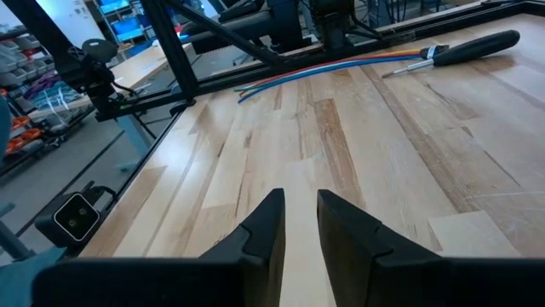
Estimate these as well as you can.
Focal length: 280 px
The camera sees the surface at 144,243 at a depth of 29 centimetres.
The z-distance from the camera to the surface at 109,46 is 329 centimetres.
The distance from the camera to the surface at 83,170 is 245 centimetres.
